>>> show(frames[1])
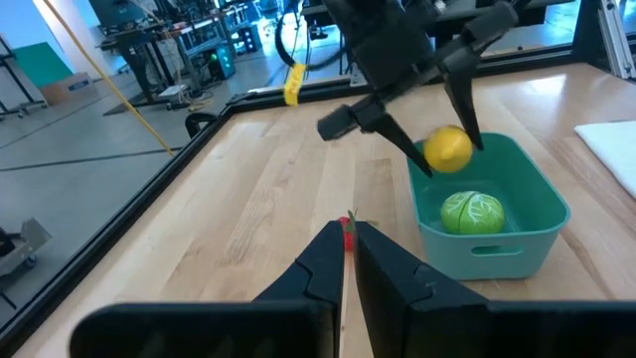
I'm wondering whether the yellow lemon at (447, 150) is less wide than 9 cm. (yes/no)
Yes
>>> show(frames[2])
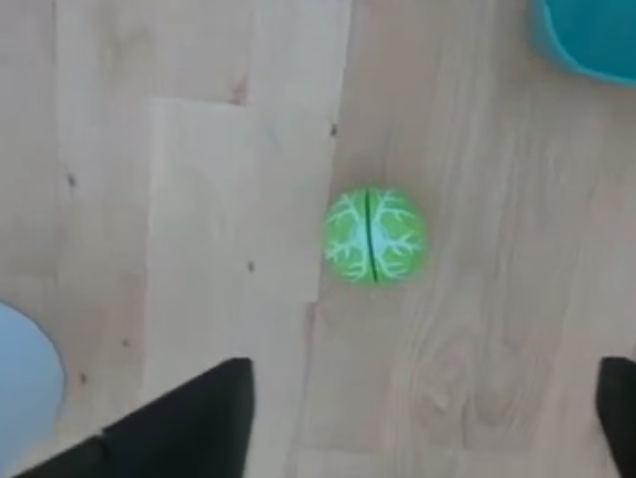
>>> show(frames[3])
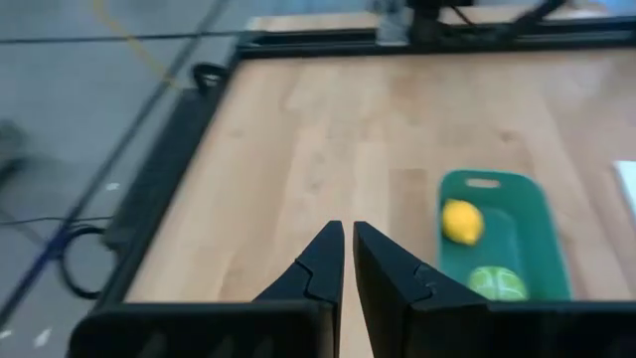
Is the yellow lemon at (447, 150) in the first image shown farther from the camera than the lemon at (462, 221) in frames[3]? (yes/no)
No
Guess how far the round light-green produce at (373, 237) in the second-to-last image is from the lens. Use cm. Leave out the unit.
27.9
